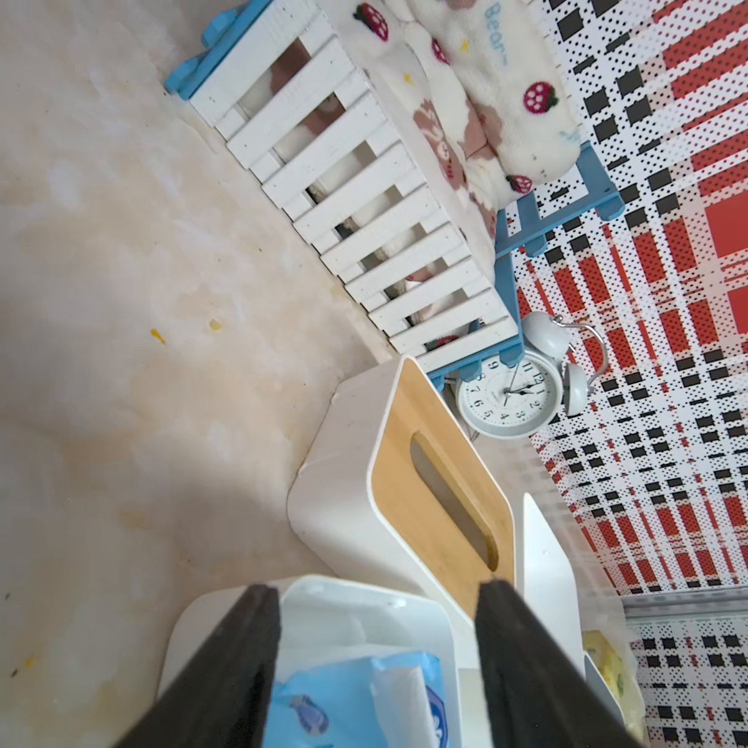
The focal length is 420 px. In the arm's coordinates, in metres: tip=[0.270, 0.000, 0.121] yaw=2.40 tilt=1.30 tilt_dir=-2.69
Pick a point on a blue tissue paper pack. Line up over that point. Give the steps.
Blue tissue paper pack: pixel (320, 707)
Where the gripper would land: (117, 642)
Gap right in the image ≈ 0.049 m
Gap up in the image ≈ -0.018 m
Image right, in the arm's axes = (cos(yaw), sin(yaw)) = (cos(2.40), sin(2.40)) = (-0.737, 0.675)
Image up, in the arm's axes = (-sin(yaw), cos(yaw)) = (-0.675, -0.737)
Move = gap right × image right + gap up × image up = 0.049 × (-0.737, 0.675) + (-0.018) × (-0.675, -0.737) = (-0.024, 0.046) m
Goal = tip + move = (0.270, 0.000) + (-0.024, 0.046) = (0.246, 0.046) m
Distance to move = √((-0.024)² + 0.046²) = 0.052 m
Already lined up (within 0.02 m)? 0.052 ≥ 0.02, so no
